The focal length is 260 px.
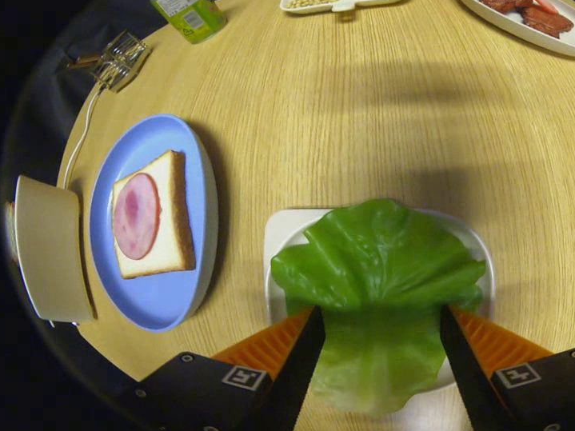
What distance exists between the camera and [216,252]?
0.20 m

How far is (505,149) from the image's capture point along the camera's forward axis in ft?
0.40

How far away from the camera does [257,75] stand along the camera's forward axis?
8.37 inches

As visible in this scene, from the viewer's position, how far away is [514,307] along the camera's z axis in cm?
10.7

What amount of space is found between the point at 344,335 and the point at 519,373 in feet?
0.34

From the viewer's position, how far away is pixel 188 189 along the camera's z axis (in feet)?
0.66

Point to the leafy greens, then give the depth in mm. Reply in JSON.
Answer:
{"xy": [376, 268], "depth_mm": 131}

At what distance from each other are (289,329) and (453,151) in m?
0.15

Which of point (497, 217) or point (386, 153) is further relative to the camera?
point (386, 153)

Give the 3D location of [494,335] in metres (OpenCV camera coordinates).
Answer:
(0.084, 0.065, 0.078)

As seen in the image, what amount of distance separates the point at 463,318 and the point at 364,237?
0.07 meters

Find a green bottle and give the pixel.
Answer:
(188, 6)

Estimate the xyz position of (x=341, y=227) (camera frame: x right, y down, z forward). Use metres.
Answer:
(0.030, 0.008, 0.142)

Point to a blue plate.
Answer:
(144, 293)

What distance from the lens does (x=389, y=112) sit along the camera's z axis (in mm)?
157

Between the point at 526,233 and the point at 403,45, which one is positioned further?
the point at 403,45

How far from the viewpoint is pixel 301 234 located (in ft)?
0.53

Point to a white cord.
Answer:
(88, 116)

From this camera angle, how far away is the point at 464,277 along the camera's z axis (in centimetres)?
11.3

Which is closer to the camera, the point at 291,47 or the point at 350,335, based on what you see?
the point at 350,335

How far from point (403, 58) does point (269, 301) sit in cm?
23.0

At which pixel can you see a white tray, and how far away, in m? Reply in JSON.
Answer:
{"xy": [279, 229], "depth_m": 0.171}

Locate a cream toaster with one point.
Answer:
(52, 249)
